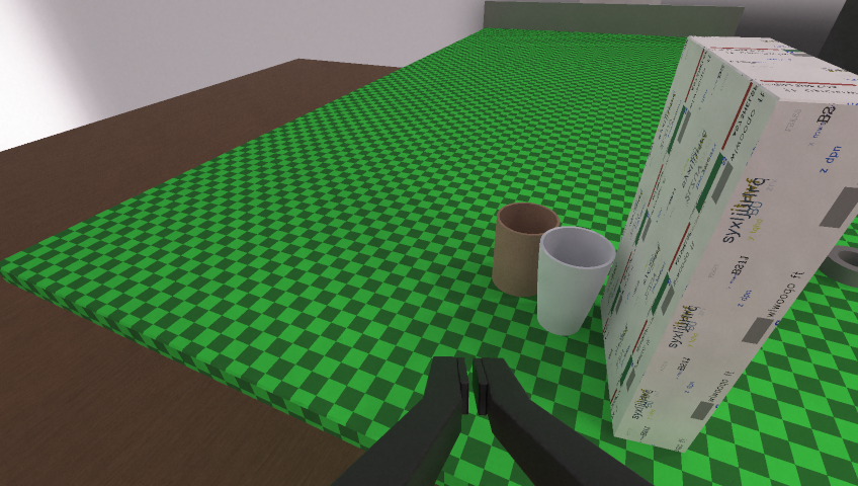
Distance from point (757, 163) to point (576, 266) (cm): 16.4
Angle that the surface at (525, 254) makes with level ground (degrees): 89
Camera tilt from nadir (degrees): 54
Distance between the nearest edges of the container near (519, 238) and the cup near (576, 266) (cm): 0.7
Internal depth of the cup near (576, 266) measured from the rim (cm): 8.4
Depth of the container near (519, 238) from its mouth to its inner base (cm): 7.7
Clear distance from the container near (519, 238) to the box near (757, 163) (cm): 5.6
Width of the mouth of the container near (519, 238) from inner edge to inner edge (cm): 5.7
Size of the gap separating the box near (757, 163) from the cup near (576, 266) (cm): 1.0
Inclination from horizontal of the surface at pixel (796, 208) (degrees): 90
